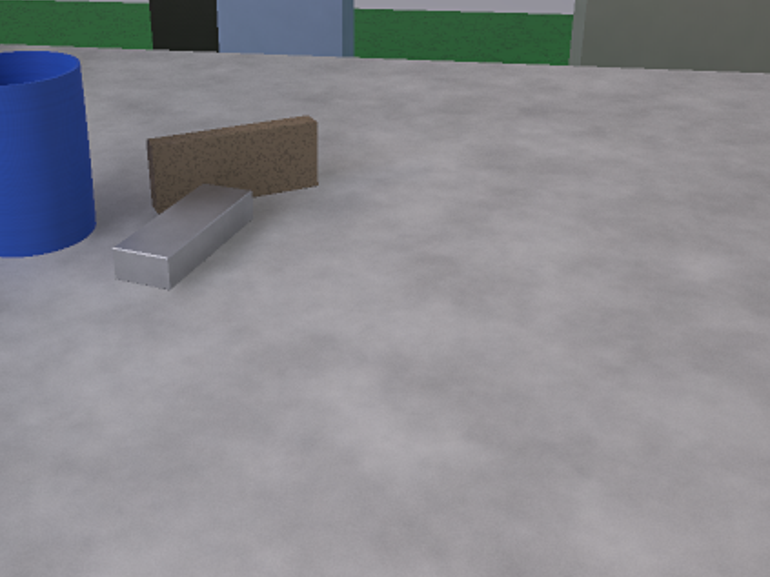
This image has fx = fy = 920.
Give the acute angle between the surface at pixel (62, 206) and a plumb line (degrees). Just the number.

2

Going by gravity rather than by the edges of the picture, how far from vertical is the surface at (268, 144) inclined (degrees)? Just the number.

0

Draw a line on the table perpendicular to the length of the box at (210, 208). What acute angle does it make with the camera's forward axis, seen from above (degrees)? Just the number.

71

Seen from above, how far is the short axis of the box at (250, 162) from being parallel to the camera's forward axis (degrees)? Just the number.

27

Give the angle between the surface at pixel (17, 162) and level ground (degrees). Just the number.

89

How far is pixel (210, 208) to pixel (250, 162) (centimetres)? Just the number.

7.2

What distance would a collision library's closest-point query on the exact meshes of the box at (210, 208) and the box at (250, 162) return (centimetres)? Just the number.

0.8

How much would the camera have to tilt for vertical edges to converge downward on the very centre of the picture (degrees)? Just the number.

61

